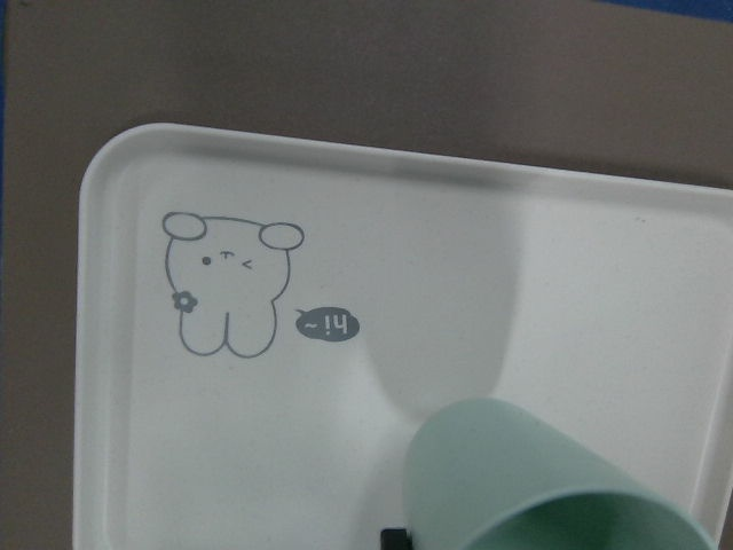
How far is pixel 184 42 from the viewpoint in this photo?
0.22 m

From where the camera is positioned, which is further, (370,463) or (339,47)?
(370,463)

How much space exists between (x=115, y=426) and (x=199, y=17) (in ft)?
0.60

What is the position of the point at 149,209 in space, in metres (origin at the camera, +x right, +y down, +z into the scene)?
(-0.093, -0.027, 0.226)

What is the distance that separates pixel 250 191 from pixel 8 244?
10.6cm

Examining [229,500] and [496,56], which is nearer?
[496,56]

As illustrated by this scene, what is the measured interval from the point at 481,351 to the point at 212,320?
0.12 m

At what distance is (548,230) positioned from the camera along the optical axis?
0.24 metres

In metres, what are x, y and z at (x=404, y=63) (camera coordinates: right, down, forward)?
(0.016, -0.090, 0.226)

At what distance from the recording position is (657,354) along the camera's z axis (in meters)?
0.26

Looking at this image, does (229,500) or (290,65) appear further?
(229,500)

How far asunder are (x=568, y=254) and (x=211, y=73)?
176 millimetres

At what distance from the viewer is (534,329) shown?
24.8 centimetres

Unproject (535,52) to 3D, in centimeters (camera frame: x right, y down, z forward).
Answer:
(7.3, -9.6, 22.9)

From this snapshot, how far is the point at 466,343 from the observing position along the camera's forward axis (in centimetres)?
24.7

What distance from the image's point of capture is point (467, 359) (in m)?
0.25

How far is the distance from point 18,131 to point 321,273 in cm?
13.9

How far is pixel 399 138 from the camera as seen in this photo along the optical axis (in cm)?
23.1

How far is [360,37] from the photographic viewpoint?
8.78 inches

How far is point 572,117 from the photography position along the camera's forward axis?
23.5cm

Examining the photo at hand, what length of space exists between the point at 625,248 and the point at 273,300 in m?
0.16
